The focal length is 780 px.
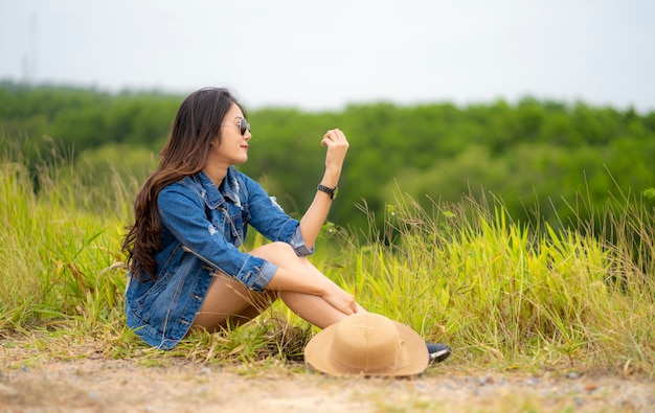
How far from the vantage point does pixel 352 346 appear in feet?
9.98

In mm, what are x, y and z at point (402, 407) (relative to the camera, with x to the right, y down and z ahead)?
(242, 649, 2523)

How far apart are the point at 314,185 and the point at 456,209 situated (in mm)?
43705

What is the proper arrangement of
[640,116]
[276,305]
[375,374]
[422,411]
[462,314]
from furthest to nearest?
[640,116]
[276,305]
[462,314]
[375,374]
[422,411]

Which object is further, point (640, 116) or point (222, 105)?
point (640, 116)

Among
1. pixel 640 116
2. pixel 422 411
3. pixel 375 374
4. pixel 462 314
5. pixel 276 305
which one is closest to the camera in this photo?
pixel 422 411

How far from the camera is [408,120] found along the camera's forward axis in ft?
200

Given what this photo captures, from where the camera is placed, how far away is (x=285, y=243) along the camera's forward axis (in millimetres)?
3428

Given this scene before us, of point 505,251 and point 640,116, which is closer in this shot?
point 505,251

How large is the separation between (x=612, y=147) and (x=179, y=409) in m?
43.2

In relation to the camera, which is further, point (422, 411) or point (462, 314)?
point (462, 314)

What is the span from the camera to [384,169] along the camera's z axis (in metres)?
48.9

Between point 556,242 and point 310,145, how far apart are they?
155ft

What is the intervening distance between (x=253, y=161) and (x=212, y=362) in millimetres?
44555

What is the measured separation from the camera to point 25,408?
99.6 inches

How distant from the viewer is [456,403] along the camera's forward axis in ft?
8.54

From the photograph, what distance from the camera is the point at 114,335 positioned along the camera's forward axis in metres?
3.87

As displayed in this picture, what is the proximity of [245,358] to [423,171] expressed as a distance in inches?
1832

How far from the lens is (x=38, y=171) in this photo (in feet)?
17.7

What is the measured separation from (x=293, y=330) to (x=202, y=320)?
0.45 metres

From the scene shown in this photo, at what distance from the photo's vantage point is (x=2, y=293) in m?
4.25

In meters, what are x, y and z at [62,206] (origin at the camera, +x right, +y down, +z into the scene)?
(-1.83, 0.00, 5.40)

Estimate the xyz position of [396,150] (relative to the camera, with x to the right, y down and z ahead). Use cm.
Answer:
(477, -393, 5441)
